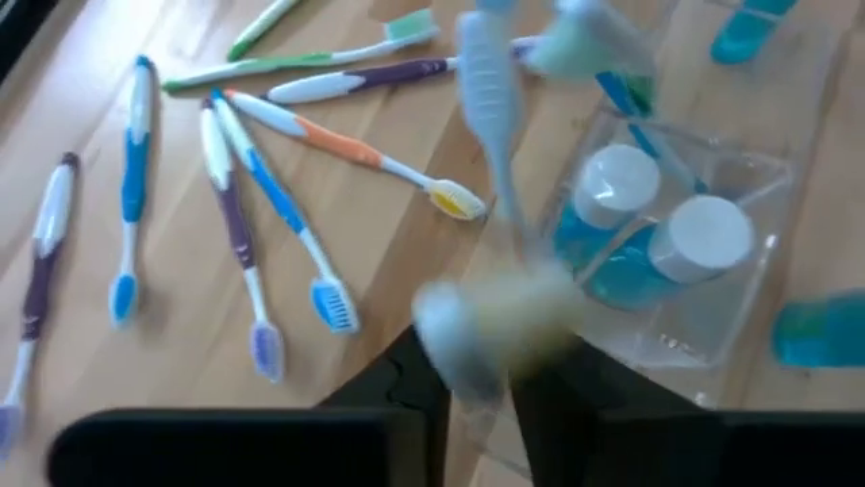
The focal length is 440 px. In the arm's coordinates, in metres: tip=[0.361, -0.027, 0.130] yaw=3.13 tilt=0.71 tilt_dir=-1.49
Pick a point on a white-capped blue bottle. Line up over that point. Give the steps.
White-capped blue bottle: at (616, 181)
Spot straight below the gripper: (475, 370)
Error right in the image ≈ 0.052 m
Error up in the image ≈ 0.057 m
Image right, in the arm's axes = (cos(yaw), sin(yaw)) = (cos(3.13), sin(3.13)) = (-1.000, 0.012)
Image up, in the arm's axes = (-sin(yaw), cos(yaw)) = (-0.012, -1.000)
Move = error right · image right + error up · image up = 0.052 · (-1.000, 0.012) + 0.057 · (-0.012, -1.000) = (-0.053, -0.056) m
Goal = tip + move = (0.361, -0.027) + (-0.053, -0.056) = (0.308, -0.083) m
Length of the move = √((-0.053)² + (-0.056)²) = 0.077 m
Lined up before the move (within 0.02 m)? 0.077 ≥ 0.02, so no
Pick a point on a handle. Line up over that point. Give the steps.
Handle: at (400, 73)
Spot straight below the gripper: (475, 370)
Error right in the image ≈ -0.042 m
Error up in the image ≈ 0.181 m
Image right, in the arm's axes = (cos(yaw), sin(yaw)) = (cos(3.13), sin(3.13)) = (-1.000, 0.012)
Image up, in the arm's axes = (-sin(yaw), cos(yaw)) = (-0.012, -1.000)
Move = error right · image right + error up · image up = -0.042 · (-1.000, 0.012) + 0.181 · (-0.012, -1.000) = (0.040, -0.182) m
Goal = tip + move = (0.361, -0.027) + (0.040, -0.182) = (0.401, -0.209) m
Length of the move = √(0.040² + (-0.182)²) = 0.186 m
Lined up before the move (within 0.02 m)? 0.186 ≥ 0.02, so no
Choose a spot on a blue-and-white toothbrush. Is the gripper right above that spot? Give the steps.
Blue-and-white toothbrush: at (133, 191)
Spot straight below the gripper: (475, 370)
Error right in the image ≈ -0.216 m
Error up in the image ≈ 0.111 m
Image right, in the arm's axes = (cos(yaw), sin(yaw)) = (cos(3.13), sin(3.13)) = (-1.000, 0.012)
Image up, in the arm's axes = (-sin(yaw), cos(yaw)) = (-0.012, -1.000)
Move = error right · image right + error up · image up = -0.216 · (-1.000, 0.012) + 0.111 · (-0.012, -1.000) = (0.215, -0.114) m
Goal = tip + move = (0.361, -0.027) + (0.215, -0.114) = (0.576, -0.141) m
Length of the move = √(0.215² + (-0.114)²) = 0.243 m
Lined up (within 0.02 m)? 0.243 ≥ 0.02, so no
